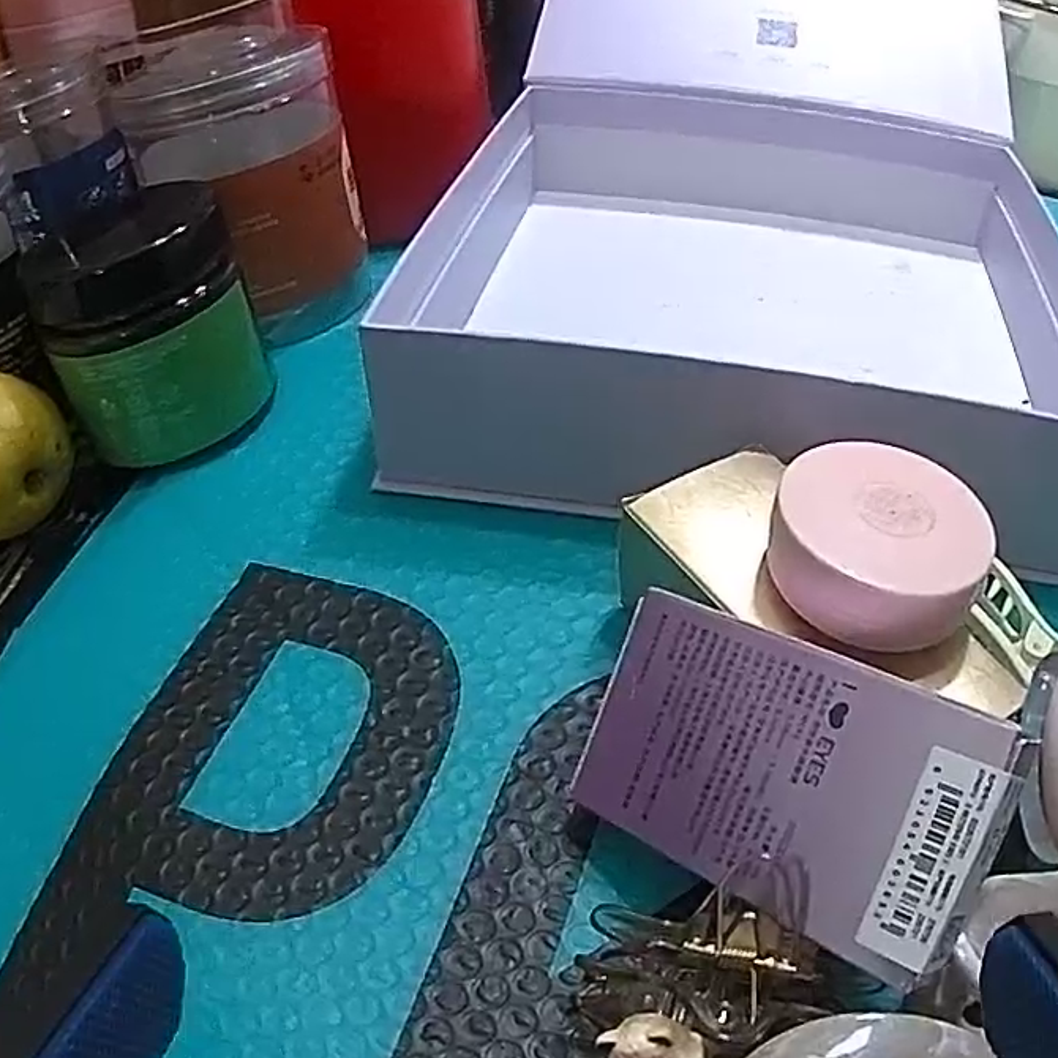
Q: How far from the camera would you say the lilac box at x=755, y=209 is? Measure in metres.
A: 0.416 m
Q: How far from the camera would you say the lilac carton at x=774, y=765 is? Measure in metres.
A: 0.181 m
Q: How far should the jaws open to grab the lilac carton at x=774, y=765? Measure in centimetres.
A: 4.9 cm
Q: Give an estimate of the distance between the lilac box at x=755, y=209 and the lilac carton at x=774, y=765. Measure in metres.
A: 0.327 m
